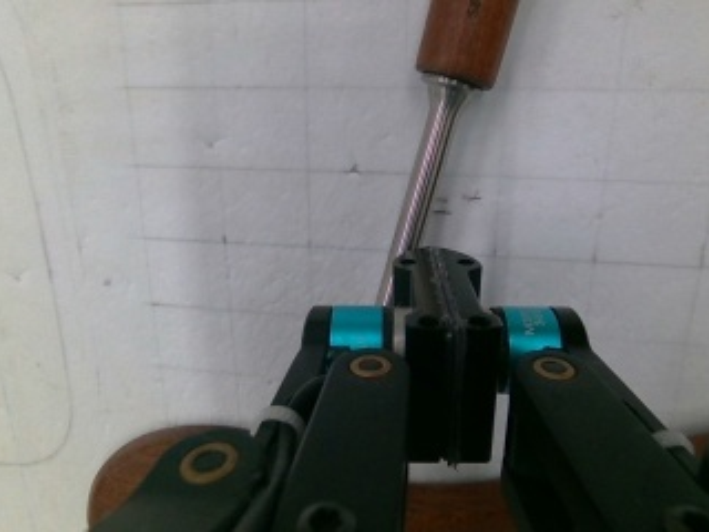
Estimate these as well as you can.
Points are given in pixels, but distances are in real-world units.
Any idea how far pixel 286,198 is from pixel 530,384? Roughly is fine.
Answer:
3 in
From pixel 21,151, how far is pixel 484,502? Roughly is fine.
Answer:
6 in
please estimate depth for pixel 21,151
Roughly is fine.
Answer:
5 in
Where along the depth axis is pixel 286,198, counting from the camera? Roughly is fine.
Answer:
5 in
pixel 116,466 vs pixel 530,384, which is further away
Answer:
pixel 116,466
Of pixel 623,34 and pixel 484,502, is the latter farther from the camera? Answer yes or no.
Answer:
yes
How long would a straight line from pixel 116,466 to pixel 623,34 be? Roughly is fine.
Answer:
7 in
